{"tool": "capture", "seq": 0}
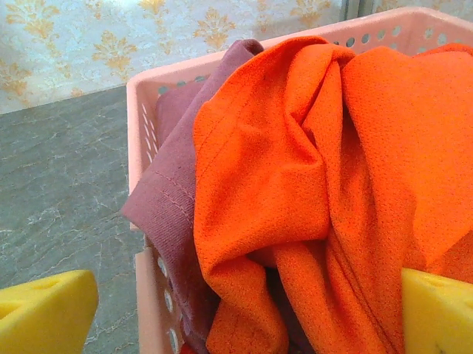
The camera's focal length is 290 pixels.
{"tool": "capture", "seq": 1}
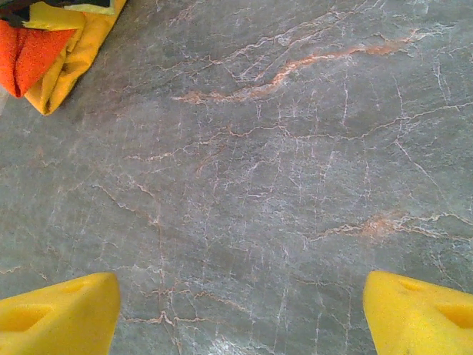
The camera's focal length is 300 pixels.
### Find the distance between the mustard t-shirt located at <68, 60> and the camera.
Seen from the camera, the mustard t-shirt located at <68, 60> lies at a depth of 33.9 cm.

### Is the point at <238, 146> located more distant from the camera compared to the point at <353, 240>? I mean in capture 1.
Yes.

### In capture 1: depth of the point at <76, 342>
From where the picture was taken, the point at <76, 342> is about 7.3 cm away.

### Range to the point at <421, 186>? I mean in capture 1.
The z-distance from the camera to the point at <421, 186> is 14.1 cm.

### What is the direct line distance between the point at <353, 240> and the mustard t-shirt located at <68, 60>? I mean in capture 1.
The 3D distance between the point at <353, 240> and the mustard t-shirt located at <68, 60> comes to 35.3 cm.

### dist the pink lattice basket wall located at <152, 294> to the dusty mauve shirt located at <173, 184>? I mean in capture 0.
The straight-line distance between the pink lattice basket wall located at <152, 294> and the dusty mauve shirt located at <173, 184> is 3.8 cm.

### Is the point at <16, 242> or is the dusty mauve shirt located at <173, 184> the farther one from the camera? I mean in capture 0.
Of the point at <16, 242> and the dusty mauve shirt located at <173, 184>, the camera is farther from the point at <16, 242>.

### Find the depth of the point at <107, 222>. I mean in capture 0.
Along the camera's viewing axis, the point at <107, 222> is 22.8 cm out.

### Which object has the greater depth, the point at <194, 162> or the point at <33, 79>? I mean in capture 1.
Looking at the point at <194, 162> and the point at <33, 79>, the one further back is the point at <33, 79>.

